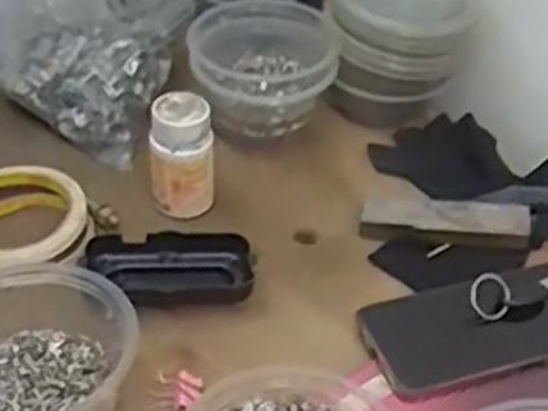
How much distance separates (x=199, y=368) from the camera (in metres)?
0.55

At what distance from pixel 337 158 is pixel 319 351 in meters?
0.19

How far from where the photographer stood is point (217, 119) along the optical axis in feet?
2.31

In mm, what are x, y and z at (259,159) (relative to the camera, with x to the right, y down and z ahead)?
(-12, -36, 712)

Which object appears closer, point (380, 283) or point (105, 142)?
point (380, 283)

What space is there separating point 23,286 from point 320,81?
277 millimetres

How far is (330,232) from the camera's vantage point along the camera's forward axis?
64.4 centimetres

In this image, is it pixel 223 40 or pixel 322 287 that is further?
pixel 223 40

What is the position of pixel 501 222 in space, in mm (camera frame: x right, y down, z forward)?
(162, 12, 625)

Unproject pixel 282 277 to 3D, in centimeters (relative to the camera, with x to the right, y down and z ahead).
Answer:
(0.6, 4.9, 59.6)

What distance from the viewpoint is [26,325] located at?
0.54m

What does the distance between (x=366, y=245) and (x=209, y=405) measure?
22.7cm

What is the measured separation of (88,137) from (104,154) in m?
0.02

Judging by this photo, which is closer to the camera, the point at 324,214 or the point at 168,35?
the point at 324,214

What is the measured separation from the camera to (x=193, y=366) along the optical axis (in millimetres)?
549

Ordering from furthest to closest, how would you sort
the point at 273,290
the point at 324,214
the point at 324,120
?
1. the point at 324,120
2. the point at 324,214
3. the point at 273,290

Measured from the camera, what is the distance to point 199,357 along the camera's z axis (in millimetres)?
553

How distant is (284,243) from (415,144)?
0.16 meters

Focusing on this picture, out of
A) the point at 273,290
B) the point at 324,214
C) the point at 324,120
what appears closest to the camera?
the point at 273,290

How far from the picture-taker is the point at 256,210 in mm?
653

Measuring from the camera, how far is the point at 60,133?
0.69 meters

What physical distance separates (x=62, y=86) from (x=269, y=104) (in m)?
0.16

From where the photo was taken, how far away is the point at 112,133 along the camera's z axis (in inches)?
27.04
